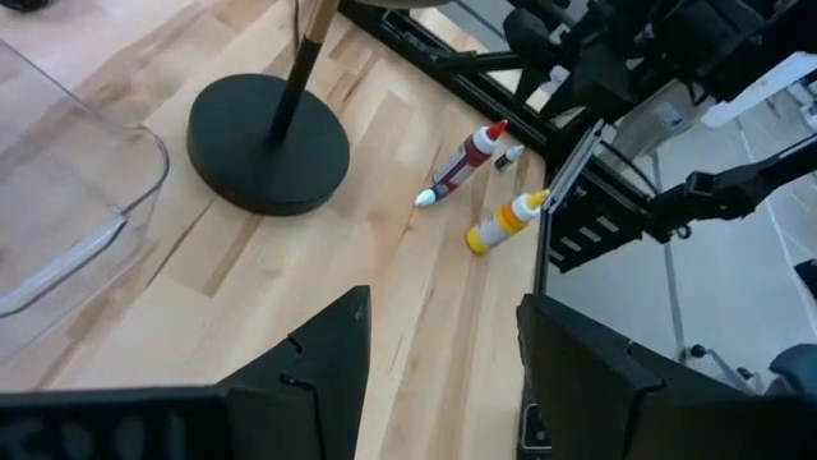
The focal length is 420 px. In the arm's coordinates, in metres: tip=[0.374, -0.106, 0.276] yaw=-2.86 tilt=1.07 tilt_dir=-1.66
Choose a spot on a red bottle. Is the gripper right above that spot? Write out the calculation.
Red bottle: pixel (465, 159)
Where the gripper would land: (224, 439)
Error right in the image: about 0.169 m
Error up in the image: about 0.290 m
Image right, in the arm's axes = (cos(yaw), sin(yaw)) = (cos(-2.86), sin(-2.86)) = (-0.961, -0.278)
Image up, in the arm's axes = (-sin(yaw), cos(yaw)) = (0.278, -0.961)
Move = error right * image right + error up * image up = 0.169 * (-0.961, -0.278) + 0.290 * (0.278, -0.961) = (-0.082, -0.326) m
New position = tip + move = (0.374, -0.106) + (-0.082, -0.326) = (0.292, -0.432) m
Length of the move = sqrt((-0.082)^2 + (-0.326)^2) = 0.336 m
Lined up (within 0.02 m)? 0.336 >= 0.02, so no
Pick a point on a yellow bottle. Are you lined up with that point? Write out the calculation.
Yellow bottle: pixel (502, 224)
Where the gripper would land: (224, 439)
Error right in the image: about 0.219 m
Error up in the image: about 0.222 m
Image right, in the arm's axes = (cos(yaw), sin(yaw)) = (cos(-2.86), sin(-2.86)) = (-0.961, -0.278)
Image up, in the arm's axes = (-sin(yaw), cos(yaw)) = (0.278, -0.961)
Move = error right * image right + error up * image up = 0.219 * (-0.961, -0.278) + 0.222 * (0.278, -0.961) = (-0.149, -0.274) m
New position = tip + move = (0.374, -0.106) + (-0.149, -0.274) = (0.225, -0.380) m
Length of the move = sqrt((-0.149)^2 + (-0.274)^2) = 0.312 m
Lined up (within 0.02 m)? 0.312 >= 0.02, so no
